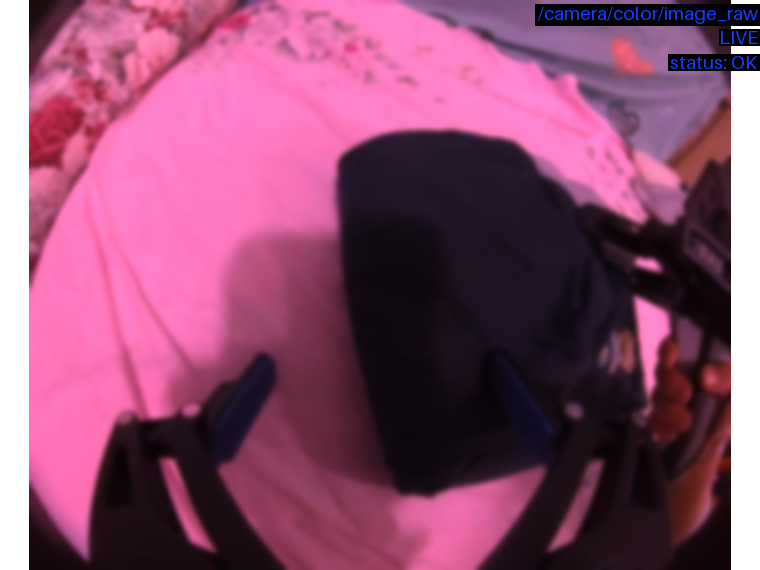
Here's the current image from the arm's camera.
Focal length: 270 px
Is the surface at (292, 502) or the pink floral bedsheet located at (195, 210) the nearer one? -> the surface at (292, 502)
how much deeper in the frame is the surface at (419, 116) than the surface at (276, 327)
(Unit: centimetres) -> 8.7 centimeters
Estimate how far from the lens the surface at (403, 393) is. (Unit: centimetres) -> 9.6 centimeters
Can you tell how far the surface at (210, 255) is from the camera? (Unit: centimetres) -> 12.3 centimeters
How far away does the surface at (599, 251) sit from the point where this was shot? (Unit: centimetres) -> 12.4 centimeters
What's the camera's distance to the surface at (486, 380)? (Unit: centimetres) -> 9.6 centimeters
